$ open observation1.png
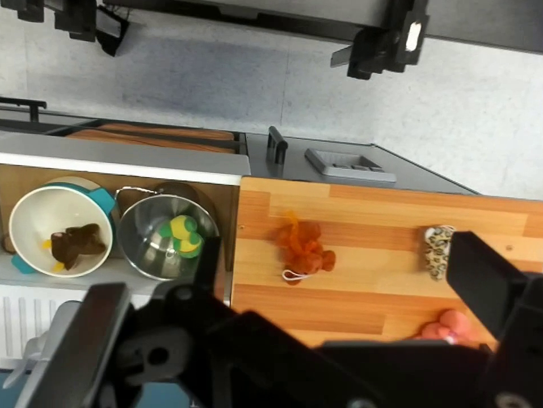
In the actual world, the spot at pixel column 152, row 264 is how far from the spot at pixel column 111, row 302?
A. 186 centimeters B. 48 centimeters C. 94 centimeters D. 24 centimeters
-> B. 48 centimeters
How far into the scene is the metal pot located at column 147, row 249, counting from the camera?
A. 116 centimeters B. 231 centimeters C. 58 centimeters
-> C. 58 centimeters
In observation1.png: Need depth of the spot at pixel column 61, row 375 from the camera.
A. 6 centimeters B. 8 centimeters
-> B. 8 centimeters
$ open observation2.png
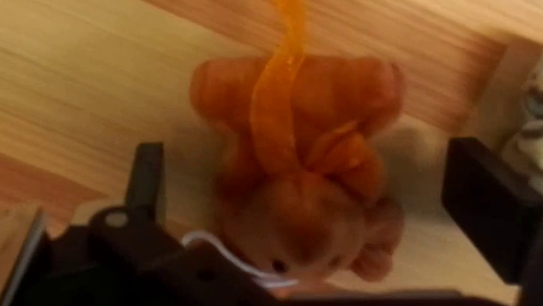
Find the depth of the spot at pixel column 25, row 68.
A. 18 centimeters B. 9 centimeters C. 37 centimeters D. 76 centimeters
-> A. 18 centimeters
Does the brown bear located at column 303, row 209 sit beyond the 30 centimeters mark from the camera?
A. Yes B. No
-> B. No
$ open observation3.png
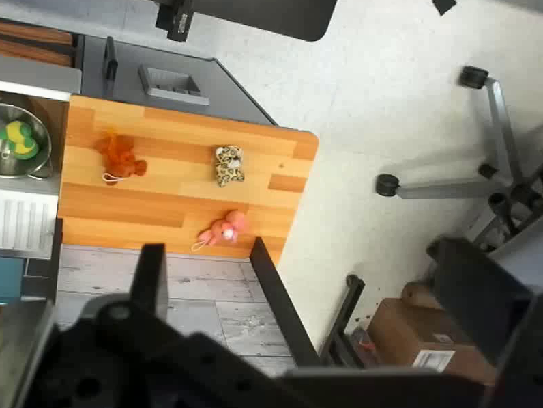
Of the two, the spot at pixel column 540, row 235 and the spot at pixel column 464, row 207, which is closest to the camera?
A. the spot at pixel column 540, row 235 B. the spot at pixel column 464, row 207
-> A. the spot at pixel column 540, row 235
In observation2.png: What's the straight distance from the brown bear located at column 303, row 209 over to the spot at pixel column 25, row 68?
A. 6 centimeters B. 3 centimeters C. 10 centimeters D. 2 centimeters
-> C. 10 centimeters
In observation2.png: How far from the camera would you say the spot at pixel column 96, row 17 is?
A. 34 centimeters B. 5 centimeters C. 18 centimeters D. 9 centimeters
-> C. 18 centimeters
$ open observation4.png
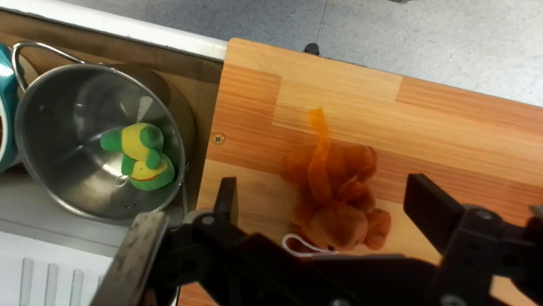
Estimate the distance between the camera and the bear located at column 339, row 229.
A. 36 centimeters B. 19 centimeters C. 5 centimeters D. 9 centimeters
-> B. 19 centimeters
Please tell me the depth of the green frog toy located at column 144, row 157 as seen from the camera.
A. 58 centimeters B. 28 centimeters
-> B. 28 centimeters
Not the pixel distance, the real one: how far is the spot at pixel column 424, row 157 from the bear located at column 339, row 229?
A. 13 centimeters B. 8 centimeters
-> B. 8 centimeters
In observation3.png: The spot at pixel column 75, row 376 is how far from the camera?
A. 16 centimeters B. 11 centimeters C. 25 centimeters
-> B. 11 centimeters
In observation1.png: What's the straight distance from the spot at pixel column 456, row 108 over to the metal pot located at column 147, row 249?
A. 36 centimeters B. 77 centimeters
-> B. 77 centimeters
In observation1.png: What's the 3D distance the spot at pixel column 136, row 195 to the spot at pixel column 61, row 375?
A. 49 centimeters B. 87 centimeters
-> A. 49 centimeters
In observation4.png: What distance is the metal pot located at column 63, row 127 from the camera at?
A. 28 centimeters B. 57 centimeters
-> A. 28 centimeters
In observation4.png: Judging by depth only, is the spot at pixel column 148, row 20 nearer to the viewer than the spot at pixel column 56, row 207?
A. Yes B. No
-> B. No
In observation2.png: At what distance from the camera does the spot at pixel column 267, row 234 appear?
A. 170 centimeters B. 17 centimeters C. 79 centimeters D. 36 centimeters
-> B. 17 centimeters
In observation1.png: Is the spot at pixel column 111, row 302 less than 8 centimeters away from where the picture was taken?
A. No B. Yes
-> A. No
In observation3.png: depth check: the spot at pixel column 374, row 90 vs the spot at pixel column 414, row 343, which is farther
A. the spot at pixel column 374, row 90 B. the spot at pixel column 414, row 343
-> B. the spot at pixel column 414, row 343
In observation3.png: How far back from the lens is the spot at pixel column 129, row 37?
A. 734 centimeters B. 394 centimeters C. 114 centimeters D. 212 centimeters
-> C. 114 centimeters
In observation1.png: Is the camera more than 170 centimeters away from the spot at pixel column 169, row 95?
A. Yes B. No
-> B. No
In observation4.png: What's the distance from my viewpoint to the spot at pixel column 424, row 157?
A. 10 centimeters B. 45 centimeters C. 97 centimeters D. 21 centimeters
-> D. 21 centimeters
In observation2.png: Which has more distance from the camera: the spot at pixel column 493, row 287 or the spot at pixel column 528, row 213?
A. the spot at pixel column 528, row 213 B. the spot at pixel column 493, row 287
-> B. the spot at pixel column 493, row 287
